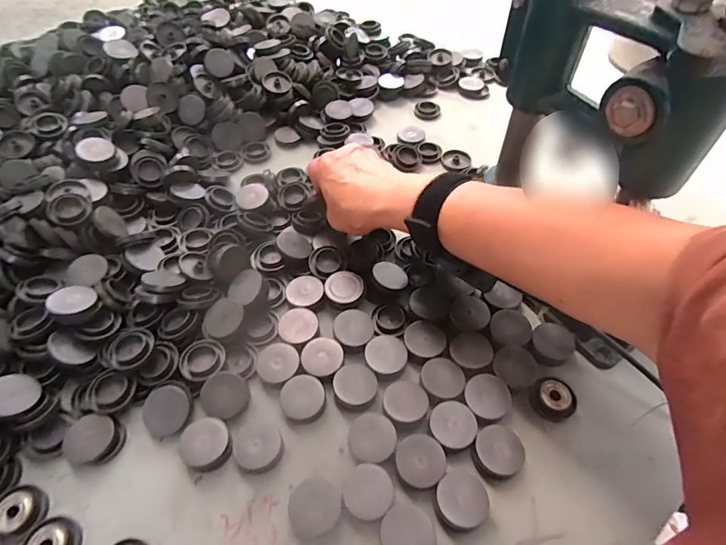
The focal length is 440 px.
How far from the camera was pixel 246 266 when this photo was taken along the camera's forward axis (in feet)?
1.27

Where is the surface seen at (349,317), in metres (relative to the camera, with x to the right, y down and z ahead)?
(-0.011, 0.037, 0.359)

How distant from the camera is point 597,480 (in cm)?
29.8

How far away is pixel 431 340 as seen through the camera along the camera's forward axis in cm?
34.4

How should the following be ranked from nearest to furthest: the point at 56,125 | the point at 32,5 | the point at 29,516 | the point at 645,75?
the point at 645,75 → the point at 29,516 → the point at 56,125 → the point at 32,5

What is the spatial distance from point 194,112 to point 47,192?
0.18 m

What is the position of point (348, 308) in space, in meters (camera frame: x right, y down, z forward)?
(-0.012, 0.030, 0.370)

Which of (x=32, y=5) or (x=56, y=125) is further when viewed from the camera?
(x=32, y=5)

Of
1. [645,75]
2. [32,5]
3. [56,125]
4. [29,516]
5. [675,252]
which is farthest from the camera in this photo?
[32,5]

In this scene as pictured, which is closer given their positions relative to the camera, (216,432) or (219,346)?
(216,432)

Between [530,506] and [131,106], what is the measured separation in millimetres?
532

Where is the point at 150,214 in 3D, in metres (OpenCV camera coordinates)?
(-0.212, -0.058, 0.438)

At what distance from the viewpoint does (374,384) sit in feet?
1.07

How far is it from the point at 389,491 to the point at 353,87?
47.5cm

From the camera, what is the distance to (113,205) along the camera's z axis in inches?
16.81

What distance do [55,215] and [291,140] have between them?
0.825ft

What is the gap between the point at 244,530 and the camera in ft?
0.92

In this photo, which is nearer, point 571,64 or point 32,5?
point 571,64

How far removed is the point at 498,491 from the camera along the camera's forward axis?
0.29 m

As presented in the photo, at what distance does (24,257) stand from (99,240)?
0.184 ft

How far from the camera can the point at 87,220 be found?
1.285 feet

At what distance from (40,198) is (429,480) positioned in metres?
0.40

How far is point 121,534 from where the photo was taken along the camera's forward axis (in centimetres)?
27.6
